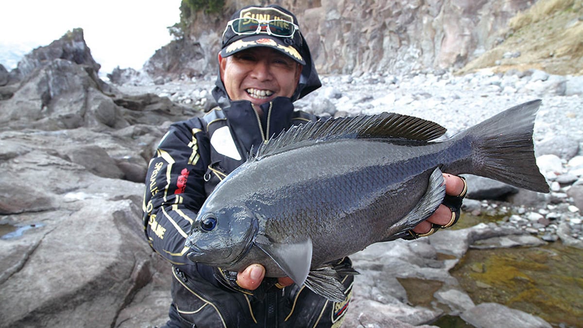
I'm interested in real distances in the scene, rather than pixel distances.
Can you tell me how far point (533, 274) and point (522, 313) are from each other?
109cm

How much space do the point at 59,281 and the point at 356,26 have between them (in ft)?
65.6

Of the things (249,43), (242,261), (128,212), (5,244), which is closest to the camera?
(242,261)

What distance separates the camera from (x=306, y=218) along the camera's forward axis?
1.35 metres

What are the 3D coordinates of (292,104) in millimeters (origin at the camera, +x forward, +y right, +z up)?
(2371, 8, 396)

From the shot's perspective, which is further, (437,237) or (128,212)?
(437,237)

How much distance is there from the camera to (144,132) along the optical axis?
27.9 feet

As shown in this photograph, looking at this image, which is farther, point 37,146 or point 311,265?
point 37,146

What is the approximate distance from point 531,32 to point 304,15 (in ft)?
44.3

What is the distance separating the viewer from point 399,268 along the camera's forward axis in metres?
4.16

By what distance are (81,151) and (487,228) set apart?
19.9 ft

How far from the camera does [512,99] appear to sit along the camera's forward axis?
30.3 feet

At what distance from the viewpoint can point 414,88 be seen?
13109 mm

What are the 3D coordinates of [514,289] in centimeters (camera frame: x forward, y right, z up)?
(384, 240, -135)

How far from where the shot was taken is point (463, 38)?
1452 centimetres

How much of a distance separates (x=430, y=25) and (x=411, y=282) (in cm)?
1525

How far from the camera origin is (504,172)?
1.59 m

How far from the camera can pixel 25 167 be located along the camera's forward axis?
4281 millimetres

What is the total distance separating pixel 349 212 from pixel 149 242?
123 cm

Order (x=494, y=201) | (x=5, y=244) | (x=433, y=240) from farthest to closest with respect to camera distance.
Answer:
(x=494, y=201) > (x=433, y=240) > (x=5, y=244)

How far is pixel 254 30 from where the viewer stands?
2.20m

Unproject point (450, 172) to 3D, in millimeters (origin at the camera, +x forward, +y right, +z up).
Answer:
(1655, 736, -38)

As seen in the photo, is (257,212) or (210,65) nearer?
(257,212)
